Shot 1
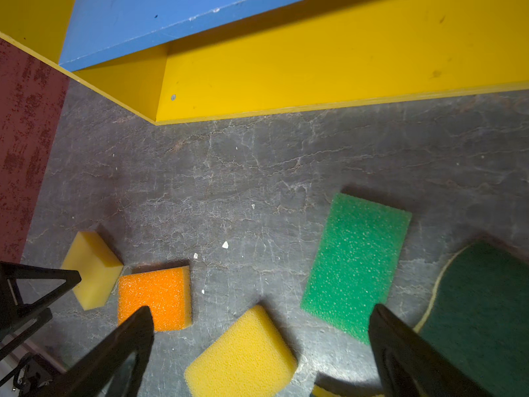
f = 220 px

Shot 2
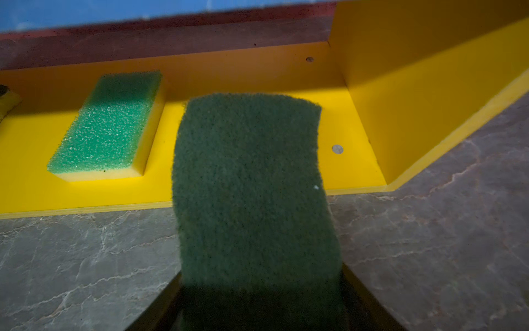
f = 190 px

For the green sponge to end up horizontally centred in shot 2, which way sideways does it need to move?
Right
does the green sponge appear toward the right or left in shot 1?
Right
